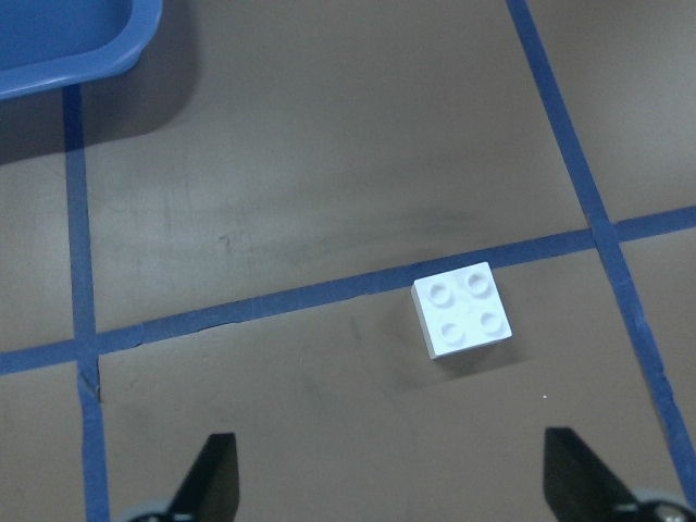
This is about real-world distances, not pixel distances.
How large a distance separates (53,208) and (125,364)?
0.089 meters

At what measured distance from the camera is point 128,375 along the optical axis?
0.730 feet

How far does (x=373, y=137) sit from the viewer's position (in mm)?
250

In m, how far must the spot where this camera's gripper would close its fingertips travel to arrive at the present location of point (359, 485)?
0.058

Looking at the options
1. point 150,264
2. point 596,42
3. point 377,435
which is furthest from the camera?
point 596,42

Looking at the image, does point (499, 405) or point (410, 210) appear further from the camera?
point (410, 210)

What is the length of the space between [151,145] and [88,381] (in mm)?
117

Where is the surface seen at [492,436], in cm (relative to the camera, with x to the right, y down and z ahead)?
(5.7, 7.4, 20.9)

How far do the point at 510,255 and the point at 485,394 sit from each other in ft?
0.208

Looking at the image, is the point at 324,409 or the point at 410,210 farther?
the point at 410,210

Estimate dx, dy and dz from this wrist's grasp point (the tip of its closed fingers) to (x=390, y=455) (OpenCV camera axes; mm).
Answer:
(4, 22, 49)

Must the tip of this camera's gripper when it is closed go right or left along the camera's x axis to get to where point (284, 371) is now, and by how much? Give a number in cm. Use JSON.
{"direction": "left", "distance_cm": 4.2}

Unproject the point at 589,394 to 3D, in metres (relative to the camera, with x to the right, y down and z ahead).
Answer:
(0.099, 0.058, 0.211)

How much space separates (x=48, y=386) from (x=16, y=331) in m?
0.031

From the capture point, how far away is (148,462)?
21.2cm

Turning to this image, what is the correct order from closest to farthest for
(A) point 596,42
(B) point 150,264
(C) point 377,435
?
(C) point 377,435 → (B) point 150,264 → (A) point 596,42

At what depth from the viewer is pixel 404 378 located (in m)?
0.217

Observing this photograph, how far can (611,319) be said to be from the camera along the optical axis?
0.721 feet

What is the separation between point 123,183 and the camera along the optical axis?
249 mm

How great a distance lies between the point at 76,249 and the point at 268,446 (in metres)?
0.131

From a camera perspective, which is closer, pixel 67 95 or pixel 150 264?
pixel 150 264

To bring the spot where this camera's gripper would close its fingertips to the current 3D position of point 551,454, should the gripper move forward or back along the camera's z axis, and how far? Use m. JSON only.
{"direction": "back", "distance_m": 0.019}

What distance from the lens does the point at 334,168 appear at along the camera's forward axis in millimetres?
246

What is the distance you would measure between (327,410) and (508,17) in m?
0.219

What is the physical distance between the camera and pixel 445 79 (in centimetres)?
25.7

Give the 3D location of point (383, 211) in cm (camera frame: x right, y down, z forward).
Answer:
(1.4, -2.2, 23.9)

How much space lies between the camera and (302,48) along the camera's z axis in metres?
0.266
